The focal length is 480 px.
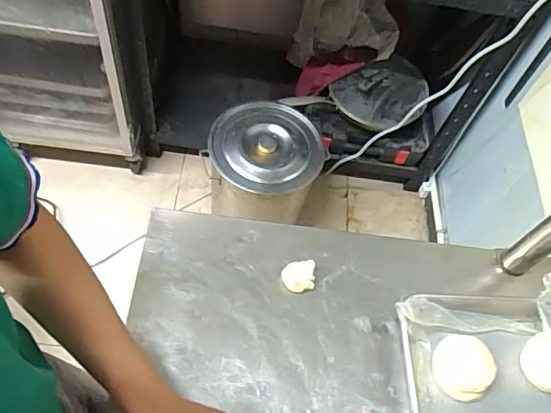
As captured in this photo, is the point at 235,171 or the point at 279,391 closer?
the point at 279,391

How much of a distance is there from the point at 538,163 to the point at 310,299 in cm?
107.3

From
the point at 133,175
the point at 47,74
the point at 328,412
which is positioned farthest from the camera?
the point at 133,175

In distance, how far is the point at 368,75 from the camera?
158.2 cm

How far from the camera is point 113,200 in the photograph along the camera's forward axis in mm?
1749

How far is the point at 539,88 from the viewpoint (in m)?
1.231

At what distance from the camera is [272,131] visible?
139.2 cm

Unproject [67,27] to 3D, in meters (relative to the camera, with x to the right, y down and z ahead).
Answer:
(-0.540, -0.462, 1.275)

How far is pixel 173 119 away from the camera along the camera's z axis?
1.651m

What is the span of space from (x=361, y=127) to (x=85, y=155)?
97.3 cm

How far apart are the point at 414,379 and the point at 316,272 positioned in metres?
0.179

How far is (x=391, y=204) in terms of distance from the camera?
1790 millimetres

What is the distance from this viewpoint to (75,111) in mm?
1537

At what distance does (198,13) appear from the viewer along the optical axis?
2073mm

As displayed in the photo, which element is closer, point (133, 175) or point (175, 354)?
point (175, 354)

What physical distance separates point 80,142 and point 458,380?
143.6 cm

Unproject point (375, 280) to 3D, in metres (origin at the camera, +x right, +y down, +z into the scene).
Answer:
(0.137, 0.102, 0.648)

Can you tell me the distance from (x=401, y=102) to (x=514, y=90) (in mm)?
347

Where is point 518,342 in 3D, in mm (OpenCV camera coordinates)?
(319, 180, 621)

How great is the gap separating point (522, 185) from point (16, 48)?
1.540 metres

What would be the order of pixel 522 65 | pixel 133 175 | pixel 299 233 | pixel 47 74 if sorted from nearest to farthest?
pixel 299 233, pixel 522 65, pixel 47 74, pixel 133 175

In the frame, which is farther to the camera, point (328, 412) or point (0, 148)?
point (328, 412)

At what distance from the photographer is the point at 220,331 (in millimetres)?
586
